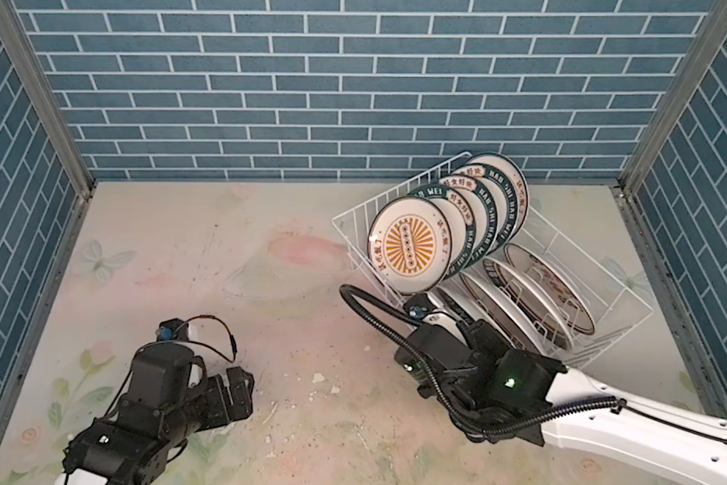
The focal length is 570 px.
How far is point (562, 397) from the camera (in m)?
0.535
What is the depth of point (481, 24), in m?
0.988
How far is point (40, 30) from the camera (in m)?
0.992
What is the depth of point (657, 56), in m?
1.045
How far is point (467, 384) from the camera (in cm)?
59.9
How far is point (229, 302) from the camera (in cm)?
104.6
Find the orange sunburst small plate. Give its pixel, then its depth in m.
(411, 242), 1.035 m
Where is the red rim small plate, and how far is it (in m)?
(522, 203), 1.029 m
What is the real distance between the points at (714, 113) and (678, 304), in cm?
36.2
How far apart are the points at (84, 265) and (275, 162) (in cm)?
43.4
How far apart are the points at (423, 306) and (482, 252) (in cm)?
34.8
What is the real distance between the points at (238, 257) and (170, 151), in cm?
29.5
